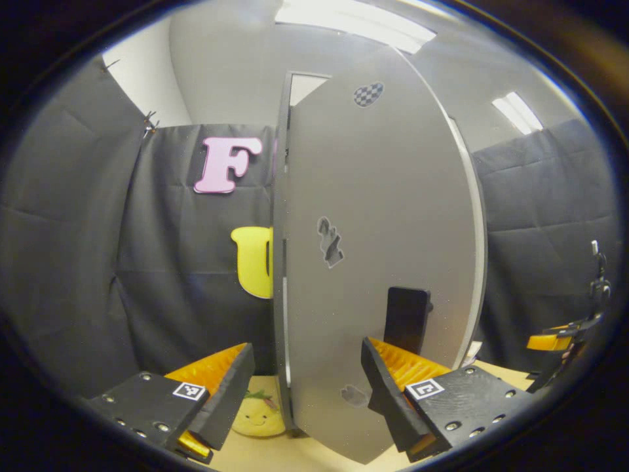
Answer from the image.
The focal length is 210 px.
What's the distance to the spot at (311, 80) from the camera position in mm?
Close to 398mm.
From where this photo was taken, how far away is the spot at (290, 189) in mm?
It's roughly 343mm from the lens.
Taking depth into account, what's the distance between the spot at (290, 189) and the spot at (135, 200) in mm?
The distance is about 821mm.
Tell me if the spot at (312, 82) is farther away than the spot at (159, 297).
no
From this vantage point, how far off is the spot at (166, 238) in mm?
The spot at (166, 238) sits about 708mm away.
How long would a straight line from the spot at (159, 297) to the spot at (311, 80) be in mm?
Just about 1019mm.
